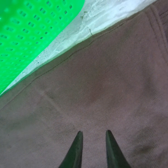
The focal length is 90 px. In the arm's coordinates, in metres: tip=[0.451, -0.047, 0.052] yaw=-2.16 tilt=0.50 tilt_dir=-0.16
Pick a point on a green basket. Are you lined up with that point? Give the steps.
Green basket: at (2, 43)
Where the gripper would land: (98, 121)
Error right in the image ≈ -0.065 m
Error up in the image ≈ 0.079 m
Image right, in the arm's axes = (cos(yaw), sin(yaw)) = (cos(-2.16), sin(-2.16)) = (-0.556, -0.831)
Image up, in the arm's axes = (-sin(yaw), cos(yaw)) = (0.831, -0.556)
Move = error right × image right + error up × image up = -0.065 × (-0.556, -0.831) + 0.079 × (0.831, -0.556) = (0.102, 0.010) m
New position = tip + move = (0.451, -0.047) + (0.102, 0.010) = (0.553, -0.037) m
Length of the move = √(0.102² + 0.010²) = 0.102 m
Lined up (within 0.02 m)? 0.102 ≥ 0.02, so no
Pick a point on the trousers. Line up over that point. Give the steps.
Trousers: at (110, 87)
Where the gripper would land: (98, 121)
Error right in the image ≈ 0.017 m
Error up in the image ≈ 0.044 m
Image right, in the arm's axes = (cos(yaw), sin(yaw)) = (cos(-2.16), sin(-2.16)) = (-0.556, -0.831)
Image up, in the arm's axes = (-sin(yaw), cos(yaw)) = (0.831, -0.556)
Move = error right × image right + error up × image up = 0.017 × (-0.556, -0.831) + 0.044 × (0.831, -0.556) = (0.027, -0.039) m
New position = tip + move = (0.451, -0.047) + (0.027, -0.039) = (0.478, -0.086) m
Length of the move = √(0.027² + (-0.039)²) = 0.047 m
Lined up to begin with (within 0.02 m)? 0.047 ≥ 0.02, so no
